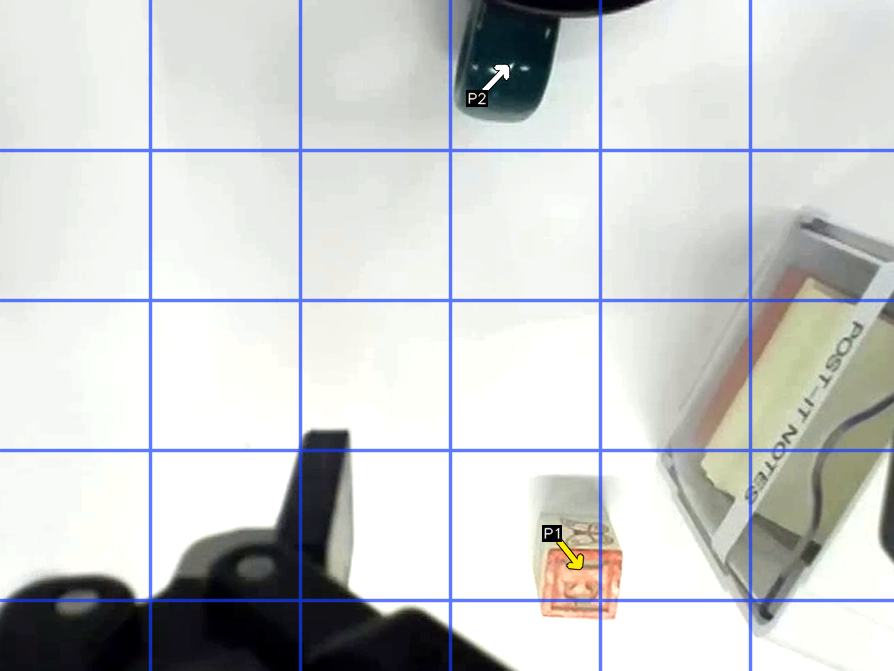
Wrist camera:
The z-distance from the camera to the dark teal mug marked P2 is 0.290 meters.
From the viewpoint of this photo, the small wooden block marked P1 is 0.391 meters away.
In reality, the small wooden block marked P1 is 0.033 meters wide.
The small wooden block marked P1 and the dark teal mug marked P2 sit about 0.199 meters from each other.
